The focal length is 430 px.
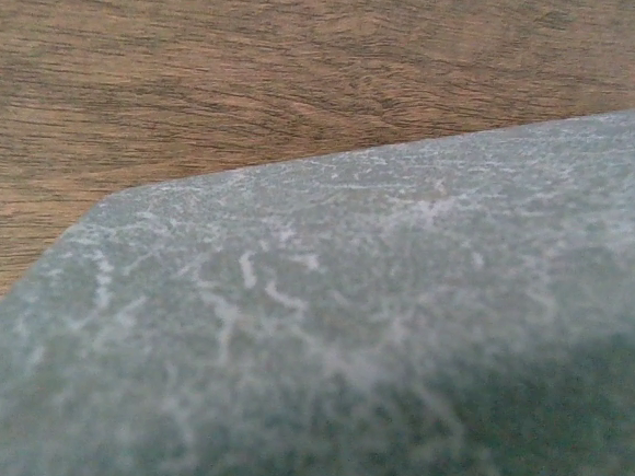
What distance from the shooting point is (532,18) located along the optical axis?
0.107 meters

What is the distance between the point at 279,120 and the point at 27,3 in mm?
55

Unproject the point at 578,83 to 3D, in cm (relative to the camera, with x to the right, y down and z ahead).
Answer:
(6.9, -4.1, 11.4)

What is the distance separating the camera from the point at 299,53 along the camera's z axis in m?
0.097

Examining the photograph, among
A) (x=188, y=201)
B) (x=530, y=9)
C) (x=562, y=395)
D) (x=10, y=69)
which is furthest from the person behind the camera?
(x=530, y=9)

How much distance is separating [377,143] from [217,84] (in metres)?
0.040

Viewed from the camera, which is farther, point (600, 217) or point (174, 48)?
point (174, 48)

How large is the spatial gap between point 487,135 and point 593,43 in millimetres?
60

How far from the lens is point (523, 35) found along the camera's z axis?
10.7 cm

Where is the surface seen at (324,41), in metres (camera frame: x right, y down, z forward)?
(0.002, -0.045, 0.098)

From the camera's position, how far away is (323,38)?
9.8 cm

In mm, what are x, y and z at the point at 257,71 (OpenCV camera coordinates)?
(-13, -37, 96)

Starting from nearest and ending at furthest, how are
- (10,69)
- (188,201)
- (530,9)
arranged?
1. (188,201)
2. (10,69)
3. (530,9)

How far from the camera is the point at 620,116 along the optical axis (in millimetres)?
83

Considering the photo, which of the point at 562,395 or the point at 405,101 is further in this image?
the point at 405,101

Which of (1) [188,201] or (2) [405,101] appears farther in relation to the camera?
(2) [405,101]

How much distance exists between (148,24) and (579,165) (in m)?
0.085

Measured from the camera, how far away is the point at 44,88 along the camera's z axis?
0.288ft

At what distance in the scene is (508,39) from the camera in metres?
0.107

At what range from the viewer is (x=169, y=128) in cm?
9.5

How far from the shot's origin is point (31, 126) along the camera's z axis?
0.089m

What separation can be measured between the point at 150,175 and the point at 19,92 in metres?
0.030
